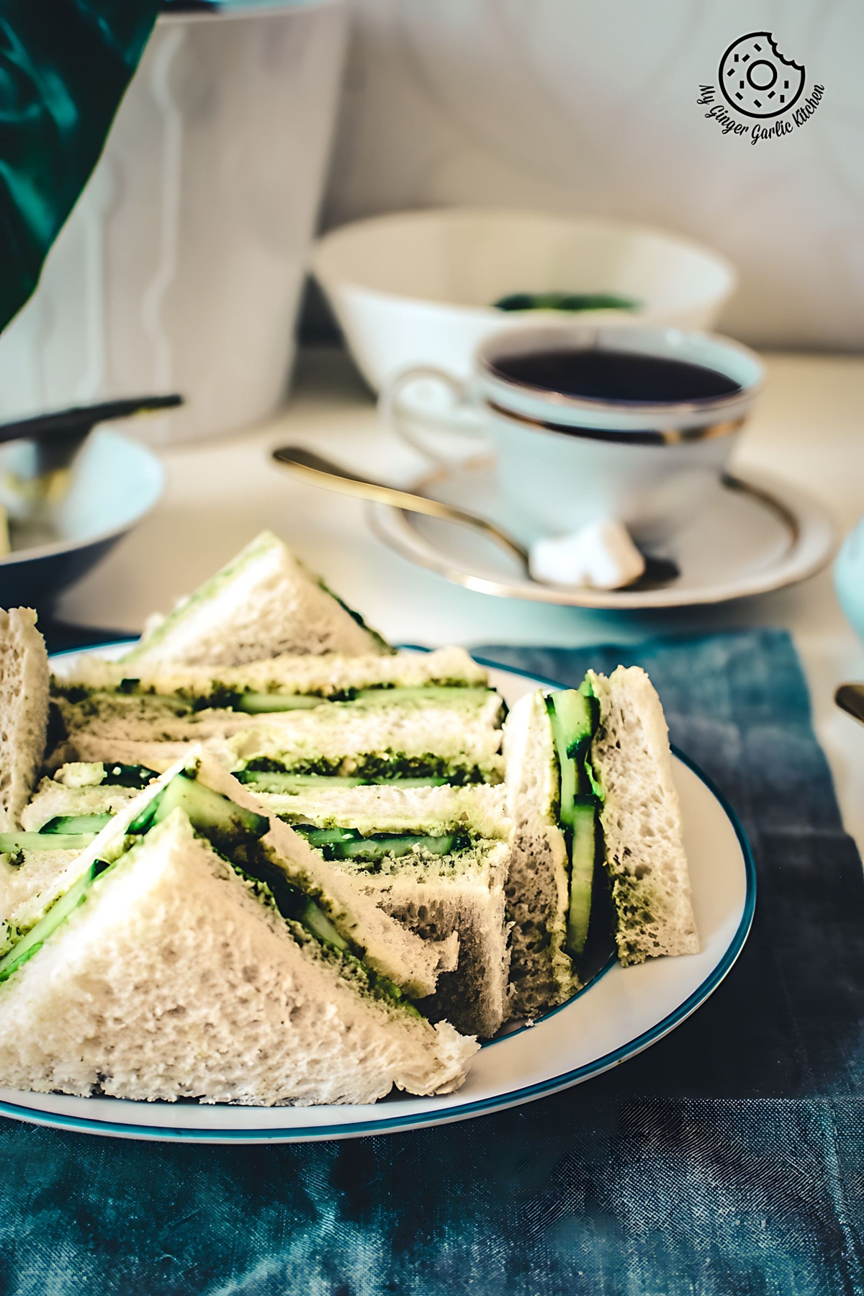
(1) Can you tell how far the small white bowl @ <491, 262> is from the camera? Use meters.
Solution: About 0.688 meters
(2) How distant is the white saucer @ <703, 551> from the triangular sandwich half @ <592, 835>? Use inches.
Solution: About 7.5 inches
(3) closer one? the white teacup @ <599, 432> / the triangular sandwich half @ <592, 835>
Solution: The triangular sandwich half
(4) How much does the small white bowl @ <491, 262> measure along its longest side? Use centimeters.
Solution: About 15.6 centimeters
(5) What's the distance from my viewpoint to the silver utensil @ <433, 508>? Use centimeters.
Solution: About 54.5 centimeters
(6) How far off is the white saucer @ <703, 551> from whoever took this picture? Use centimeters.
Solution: About 54.9 centimeters
